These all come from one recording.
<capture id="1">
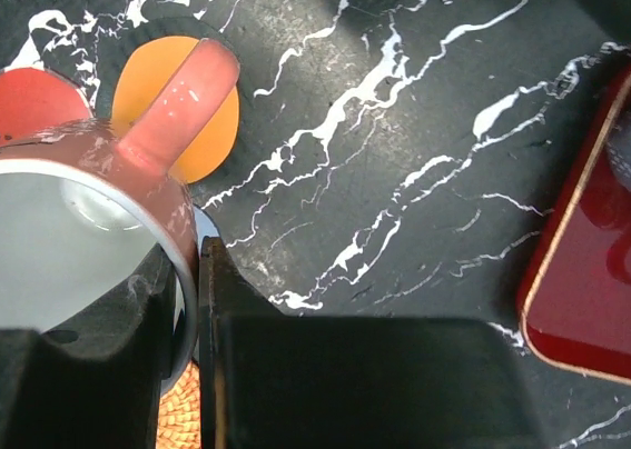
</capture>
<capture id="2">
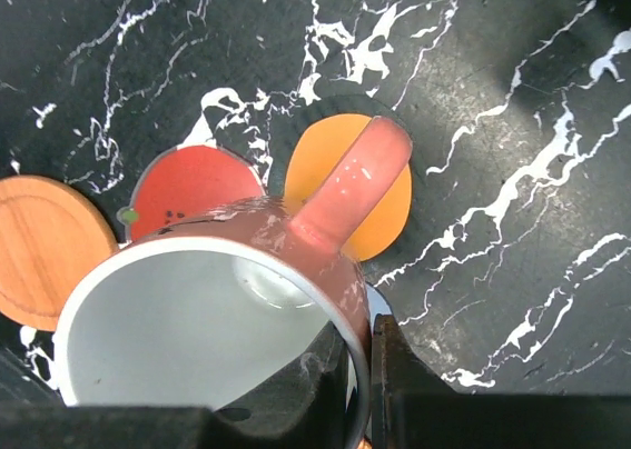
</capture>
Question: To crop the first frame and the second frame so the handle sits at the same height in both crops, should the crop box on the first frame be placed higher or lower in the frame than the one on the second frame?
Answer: higher

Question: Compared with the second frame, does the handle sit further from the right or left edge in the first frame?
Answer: right

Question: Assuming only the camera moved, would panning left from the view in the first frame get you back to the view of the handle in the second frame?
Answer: yes

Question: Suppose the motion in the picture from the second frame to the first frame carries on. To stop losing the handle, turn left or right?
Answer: left

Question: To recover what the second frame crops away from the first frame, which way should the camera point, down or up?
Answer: down

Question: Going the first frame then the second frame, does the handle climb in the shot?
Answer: no

